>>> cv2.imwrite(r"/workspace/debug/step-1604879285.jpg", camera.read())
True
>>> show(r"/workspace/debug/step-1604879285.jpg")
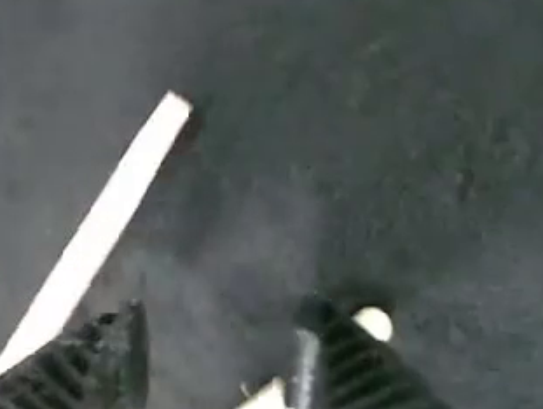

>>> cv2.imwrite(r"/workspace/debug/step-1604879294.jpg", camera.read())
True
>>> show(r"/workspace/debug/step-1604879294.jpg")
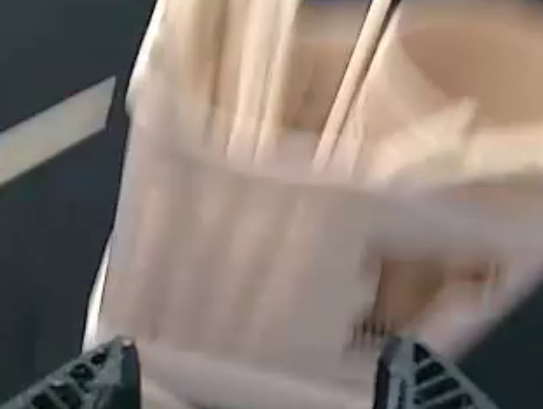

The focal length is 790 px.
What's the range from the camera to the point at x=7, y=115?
Approximately 14.9 inches.

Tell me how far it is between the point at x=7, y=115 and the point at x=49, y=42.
I get 2.2 inches.

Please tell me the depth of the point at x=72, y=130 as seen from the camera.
Somewhere near 15.2 inches.

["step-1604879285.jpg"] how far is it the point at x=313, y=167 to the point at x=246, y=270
roughly 0.8 inches

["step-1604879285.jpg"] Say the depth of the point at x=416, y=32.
Somewhere near 4.6 inches.

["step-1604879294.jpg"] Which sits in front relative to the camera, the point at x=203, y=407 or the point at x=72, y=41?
The point at x=203, y=407 is closer to the camera.

